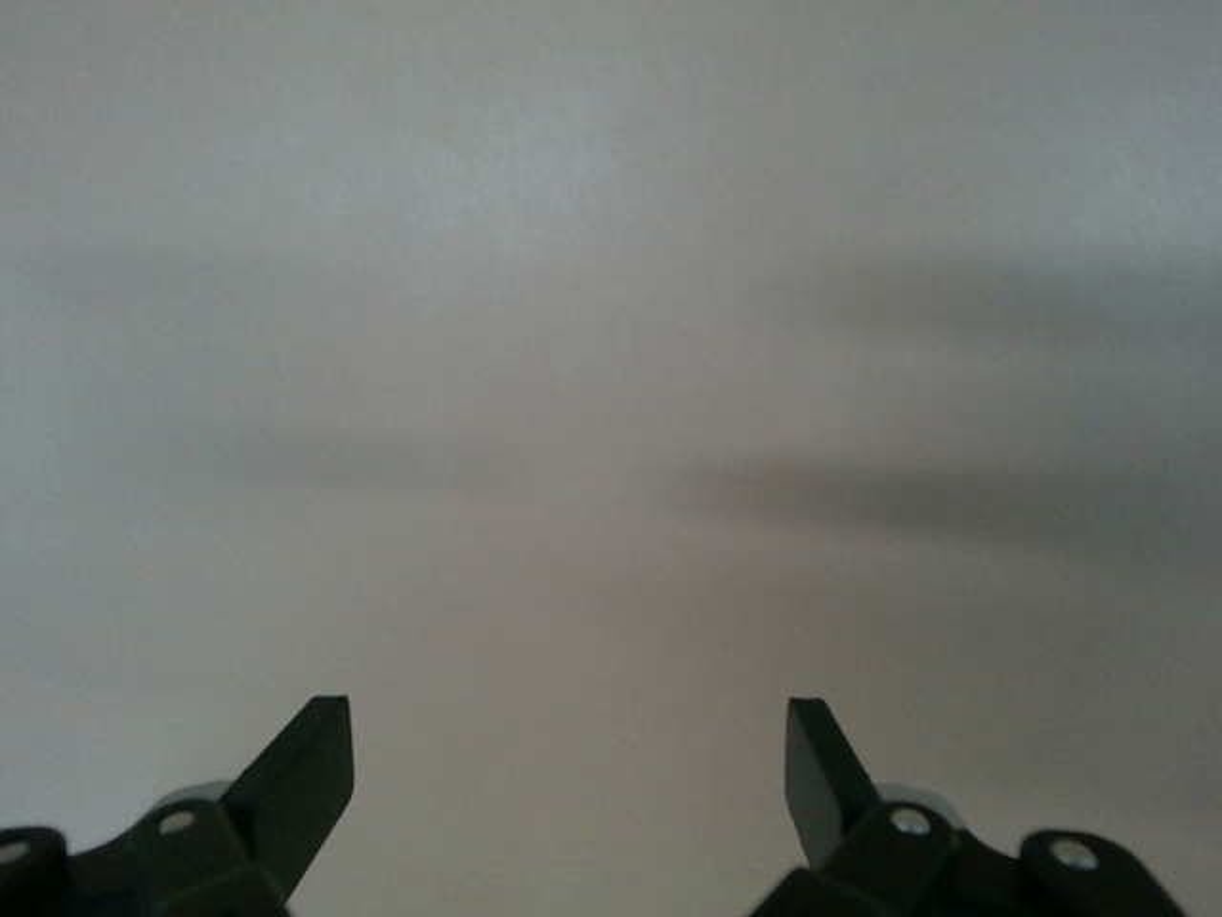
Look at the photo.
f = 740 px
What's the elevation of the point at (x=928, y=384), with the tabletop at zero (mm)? 0 mm
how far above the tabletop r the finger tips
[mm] 221 mm
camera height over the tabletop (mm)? 356 mm
